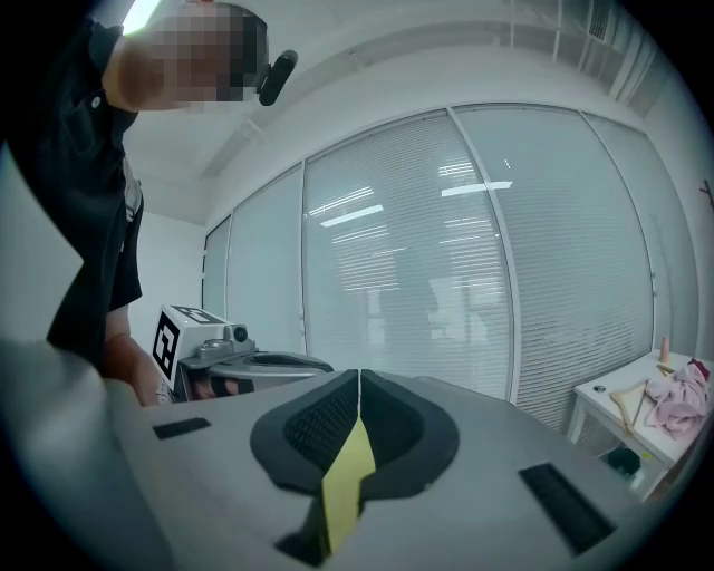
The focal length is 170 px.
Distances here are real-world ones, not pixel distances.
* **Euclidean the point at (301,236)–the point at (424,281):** 0.788 metres
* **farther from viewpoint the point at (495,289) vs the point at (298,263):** The point at (298,263)
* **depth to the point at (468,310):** 0.638 metres
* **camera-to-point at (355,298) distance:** 0.867 metres
